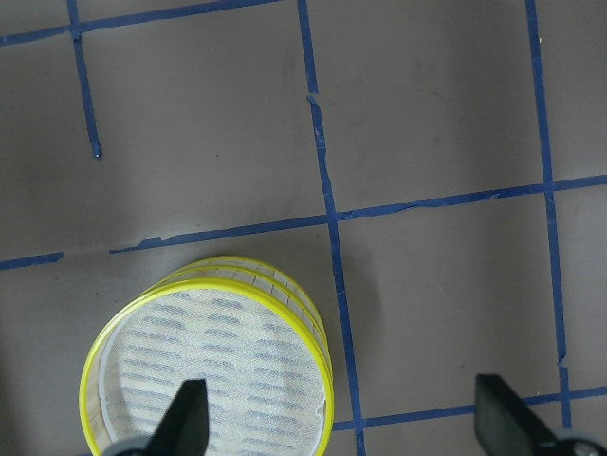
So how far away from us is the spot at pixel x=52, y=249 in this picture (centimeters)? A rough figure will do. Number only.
49
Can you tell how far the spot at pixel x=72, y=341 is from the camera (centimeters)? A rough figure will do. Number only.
50
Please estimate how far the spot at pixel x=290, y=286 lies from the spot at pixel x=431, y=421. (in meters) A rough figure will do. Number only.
0.23
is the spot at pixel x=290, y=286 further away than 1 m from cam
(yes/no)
No.
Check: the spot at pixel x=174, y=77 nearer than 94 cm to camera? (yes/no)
Yes.
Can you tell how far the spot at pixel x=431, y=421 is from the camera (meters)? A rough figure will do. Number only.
0.50
